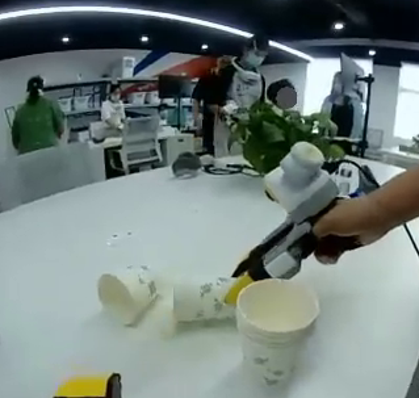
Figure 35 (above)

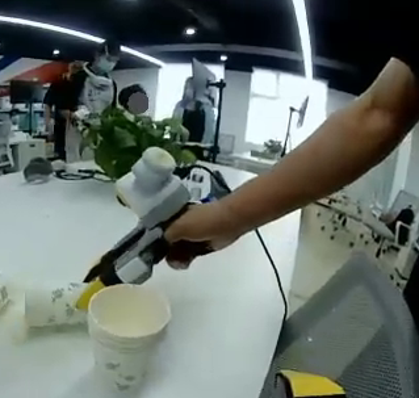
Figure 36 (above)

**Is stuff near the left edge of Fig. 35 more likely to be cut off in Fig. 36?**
Yes

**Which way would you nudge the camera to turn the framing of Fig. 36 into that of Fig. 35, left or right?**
Left

